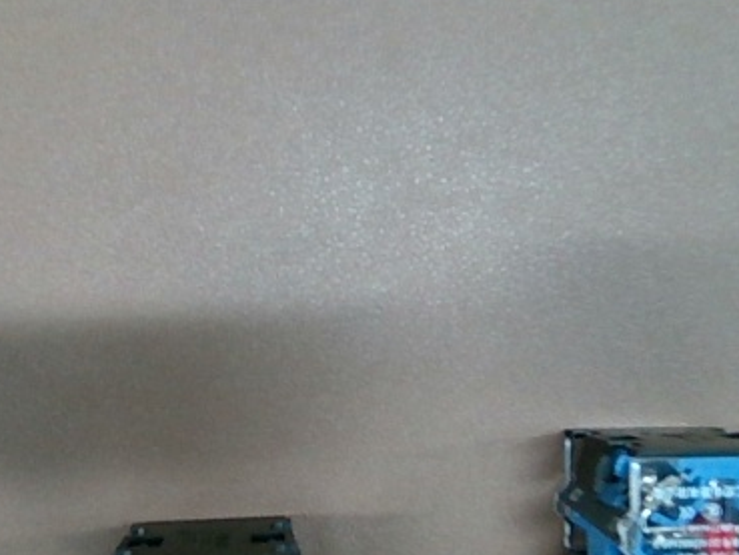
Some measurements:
farther object (the point at (733, 307) | the point at (59, 313)): the point at (733, 307)
viewer distance to the point at (721, 431): 0.156 m
d(the point at (91, 447), the point at (733, 307)): 0.130 m
the point at (567, 243) depth: 0.159 m
camera-to-point at (551, 479) distance: 0.157 m
